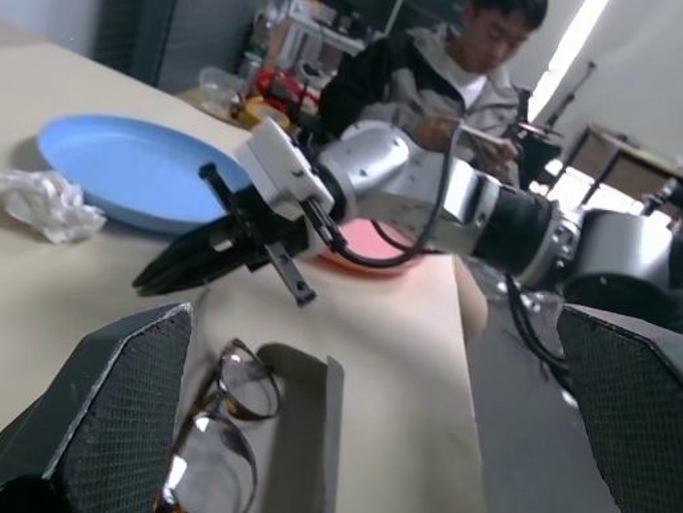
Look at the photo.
<question>Is it point (663, 499) or point (497, 101) that's farther from the camera?
1) point (663, 499)
2) point (497, 101)</question>
<answer>2) point (497, 101)</answer>
<question>From the camera, how far is point (518, 255)?
1) 18.6 cm
2) 9.3 cm
3) 37.4 cm
4) 4.6 cm</question>
<answer>3) 37.4 cm</answer>
<question>For this image, determine the depth of point (124, 511).
1) 4.5 cm
2) 16.2 cm
3) 10.6 cm
4) 6.9 cm</question>
<answer>4) 6.9 cm</answer>
<question>Given point (290, 495) and point (100, 180), return the one closer to the camera.
1) point (100, 180)
2) point (290, 495)</question>
<answer>2) point (290, 495)</answer>
